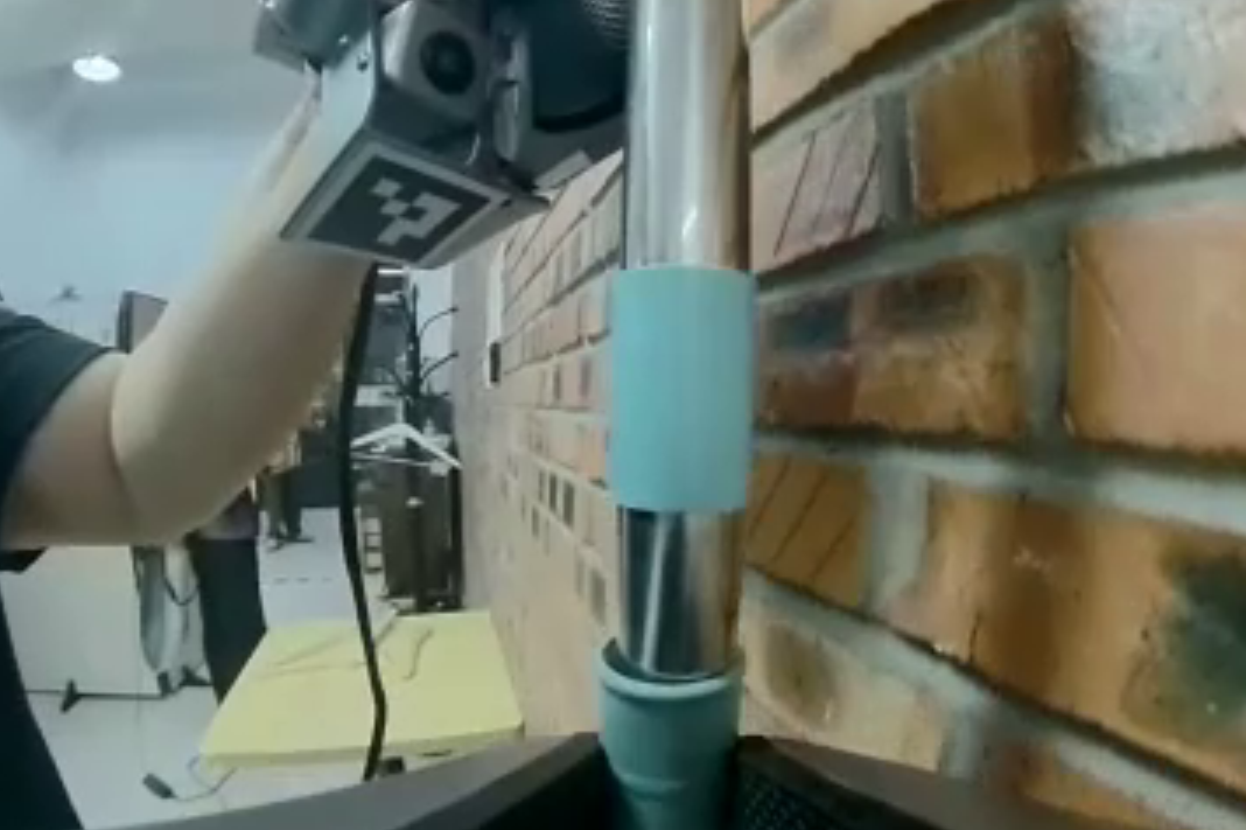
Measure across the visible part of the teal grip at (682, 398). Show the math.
Actual span: about 4.0 cm
Endpoints: (682, 267), (682, 513)
Span in pixels = 513 - 267 = 246 px
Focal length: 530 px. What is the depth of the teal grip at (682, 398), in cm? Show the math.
Depth = focal length * actual span / span in pixels = 530 * 4.0 / 246 = 8.6 cm
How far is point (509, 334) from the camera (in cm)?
92.3
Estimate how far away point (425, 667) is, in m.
1.140
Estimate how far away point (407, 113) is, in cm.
11.3
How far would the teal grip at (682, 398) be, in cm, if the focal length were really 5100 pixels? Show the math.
Depth = focal length * actual span / span in pixels = 5100 * 4.0 / 246 = 82.9 cm
